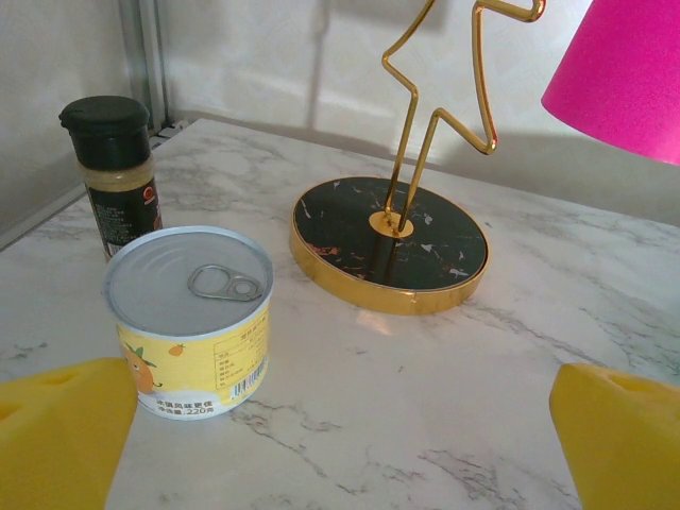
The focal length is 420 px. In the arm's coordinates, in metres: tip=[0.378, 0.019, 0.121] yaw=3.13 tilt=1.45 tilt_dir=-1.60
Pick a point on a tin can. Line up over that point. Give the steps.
Tin can: pixel (192, 319)
Going straight down, the gripper lands: below the image
Gap right in the image: about -0.055 m
Gap up in the image: about 0.062 m
Image right, in the arm's axes = (cos(yaw), sin(yaw)) = (cos(3.13), sin(3.13)) = (-1.000, 0.012)
Image up, in the arm's axes = (-sin(yaw), cos(yaw)) = (-0.012, -1.000)
Move = gap right * image right + gap up * image up = -0.055 * (-1.000, 0.012) + 0.062 * (-0.012, -1.000) = (0.054, -0.063) m
New position = tip + move = (0.378, 0.019) + (0.054, -0.063) = (0.432, -0.044) m
Distance to move = sqrt(0.054^2 + (-0.063)^2) = 0.083 m
Already lined up (within 0.02 m)? 0.083 >= 0.02, so no
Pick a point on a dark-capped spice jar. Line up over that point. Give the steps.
Dark-capped spice jar: pixel (112, 170)
Going straight down, the gripper lands: below the image
Gap right in the image: about -0.120 m
Gap up in the image: about 0.142 m
Image right, in the arm's axes = (cos(yaw), sin(yaw)) = (cos(3.13), sin(3.13)) = (-1.000, 0.012)
Image up, in the arm's axes = (-sin(yaw), cos(yaw)) = (-0.012, -1.000)
Move = gap right * image right + gap up * image up = -0.120 * (-1.000, 0.012) + 0.142 * (-0.012, -1.000) = (0.118, -0.143) m
New position = tip + move = (0.378, 0.019) + (0.118, -0.143) = (0.496, -0.124) m
Distance to move = sqrt(0.118^2 + (-0.143)^2) = 0.185 m
Already lined up (within 0.02 m)? 0.185 >= 0.02, so no
